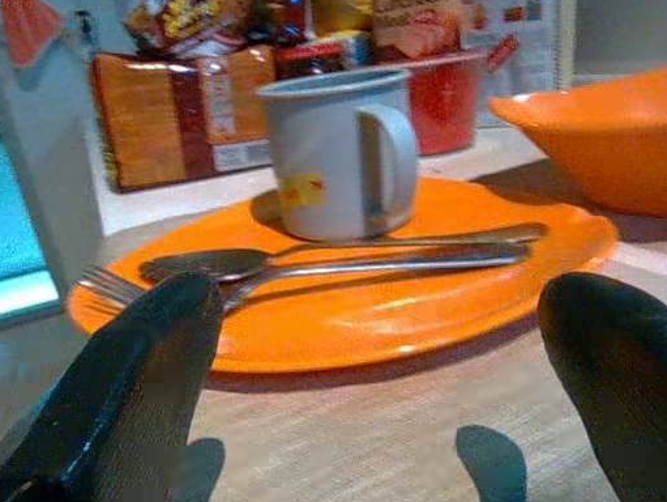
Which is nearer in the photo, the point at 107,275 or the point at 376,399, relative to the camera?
the point at 376,399

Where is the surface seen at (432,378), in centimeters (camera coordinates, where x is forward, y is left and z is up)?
(16.4, -3.1, -3.9)

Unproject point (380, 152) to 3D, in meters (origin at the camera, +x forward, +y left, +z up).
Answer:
(0.262, -0.023, 0.048)

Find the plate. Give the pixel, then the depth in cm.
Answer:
(371, 310), 20.3 cm

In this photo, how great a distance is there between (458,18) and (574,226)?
29.0 centimetres

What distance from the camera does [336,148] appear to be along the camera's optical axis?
26.7 cm

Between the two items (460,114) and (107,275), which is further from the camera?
(460,114)

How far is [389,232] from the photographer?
11.36 inches

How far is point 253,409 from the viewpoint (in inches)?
6.30

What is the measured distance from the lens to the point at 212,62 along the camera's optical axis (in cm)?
49.3

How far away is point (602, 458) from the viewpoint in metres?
0.085

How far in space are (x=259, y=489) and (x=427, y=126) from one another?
0.403m

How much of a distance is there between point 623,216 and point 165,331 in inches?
10.47

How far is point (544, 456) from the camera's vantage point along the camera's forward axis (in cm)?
13.5

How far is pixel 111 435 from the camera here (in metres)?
0.062

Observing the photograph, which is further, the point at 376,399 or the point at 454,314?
the point at 454,314

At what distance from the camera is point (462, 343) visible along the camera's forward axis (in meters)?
0.179

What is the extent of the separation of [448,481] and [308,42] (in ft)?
1.592
